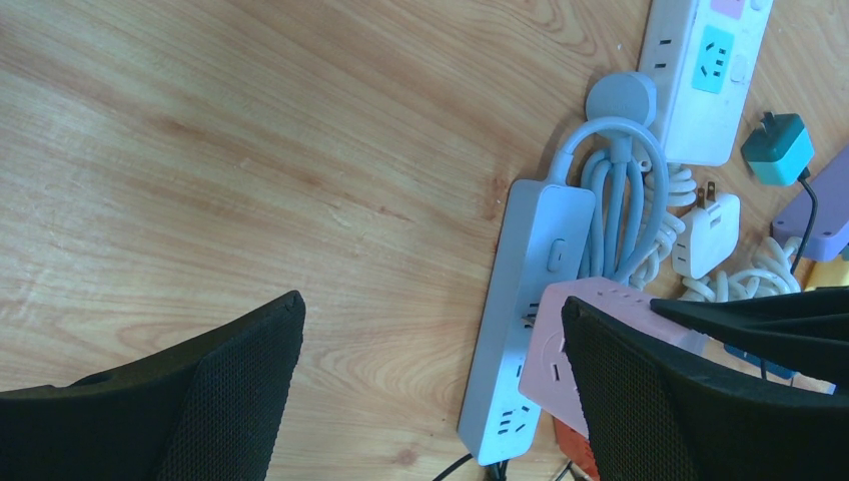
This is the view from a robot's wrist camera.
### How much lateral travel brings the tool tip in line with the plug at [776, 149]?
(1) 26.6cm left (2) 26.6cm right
(2)

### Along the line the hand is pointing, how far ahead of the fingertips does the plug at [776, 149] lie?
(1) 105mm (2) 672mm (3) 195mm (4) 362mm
(3)

